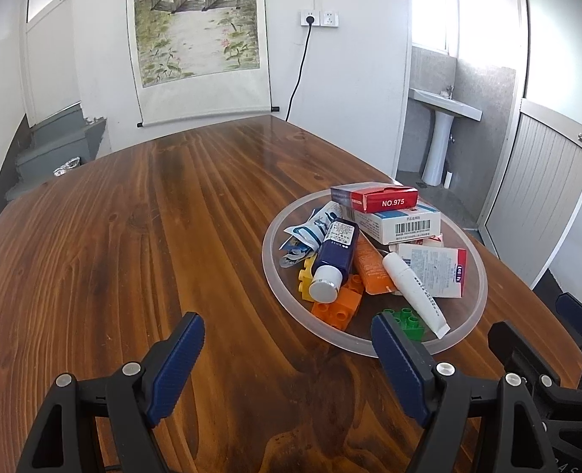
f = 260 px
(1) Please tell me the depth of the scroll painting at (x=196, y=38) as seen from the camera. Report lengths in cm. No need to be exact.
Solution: ~92 cm
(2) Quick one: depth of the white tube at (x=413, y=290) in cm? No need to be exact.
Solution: ~17 cm
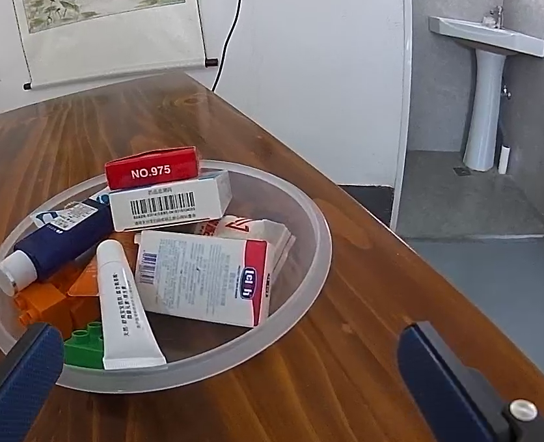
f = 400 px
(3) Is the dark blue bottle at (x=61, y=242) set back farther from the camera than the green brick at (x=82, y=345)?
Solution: Yes
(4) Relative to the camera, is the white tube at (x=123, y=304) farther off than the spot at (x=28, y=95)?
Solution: No
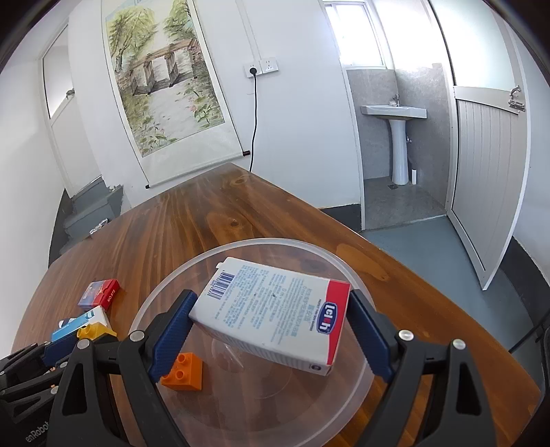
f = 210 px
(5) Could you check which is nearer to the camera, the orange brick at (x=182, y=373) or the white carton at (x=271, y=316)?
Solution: The white carton
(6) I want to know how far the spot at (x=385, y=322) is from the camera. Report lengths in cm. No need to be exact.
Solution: ~8 cm
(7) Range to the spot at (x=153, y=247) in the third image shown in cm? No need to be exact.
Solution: ~37 cm
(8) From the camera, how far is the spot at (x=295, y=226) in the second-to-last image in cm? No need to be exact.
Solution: ~27 cm
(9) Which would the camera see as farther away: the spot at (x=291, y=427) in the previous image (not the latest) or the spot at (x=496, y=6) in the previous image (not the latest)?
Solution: The spot at (x=496, y=6) in the previous image (not the latest)
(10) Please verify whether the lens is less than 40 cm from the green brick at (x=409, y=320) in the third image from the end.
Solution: Yes
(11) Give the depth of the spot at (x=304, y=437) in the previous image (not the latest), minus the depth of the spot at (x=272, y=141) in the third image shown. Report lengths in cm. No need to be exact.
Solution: -93 cm
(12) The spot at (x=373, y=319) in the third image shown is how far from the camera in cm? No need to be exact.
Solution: ~8 cm
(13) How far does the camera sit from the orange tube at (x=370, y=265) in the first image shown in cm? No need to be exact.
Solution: ~21 cm
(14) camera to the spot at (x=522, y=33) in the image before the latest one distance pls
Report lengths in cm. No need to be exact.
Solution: ~157 cm
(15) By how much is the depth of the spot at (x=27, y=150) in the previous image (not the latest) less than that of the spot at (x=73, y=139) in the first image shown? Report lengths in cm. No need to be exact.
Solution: 53 cm
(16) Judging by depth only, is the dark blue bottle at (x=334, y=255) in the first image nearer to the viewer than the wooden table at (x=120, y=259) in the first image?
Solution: Yes
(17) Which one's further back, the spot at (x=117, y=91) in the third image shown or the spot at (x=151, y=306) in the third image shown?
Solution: The spot at (x=117, y=91) in the third image shown
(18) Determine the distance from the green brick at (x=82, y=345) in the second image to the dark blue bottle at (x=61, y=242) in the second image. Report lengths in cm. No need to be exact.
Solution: ~7 cm
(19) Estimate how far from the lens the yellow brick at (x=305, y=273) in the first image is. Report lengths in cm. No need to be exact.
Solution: ~21 cm
